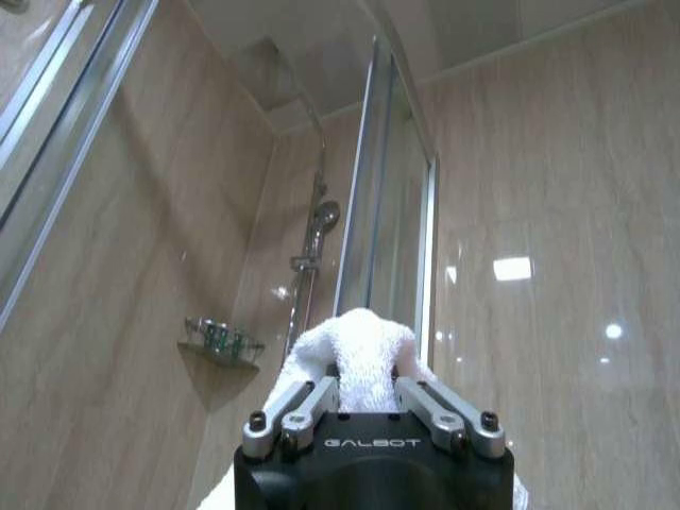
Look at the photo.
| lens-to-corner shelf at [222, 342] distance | 134 centimeters |
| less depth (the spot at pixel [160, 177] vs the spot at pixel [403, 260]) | the spot at pixel [403, 260] |
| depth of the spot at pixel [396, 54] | 105 centimeters |
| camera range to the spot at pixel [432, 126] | 139 centimeters |
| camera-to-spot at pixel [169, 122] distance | 133 centimeters |
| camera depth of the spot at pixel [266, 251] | 158 centimeters |
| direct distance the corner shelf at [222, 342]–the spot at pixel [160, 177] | 52 centimeters |
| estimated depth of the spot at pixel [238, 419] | 130 centimeters |
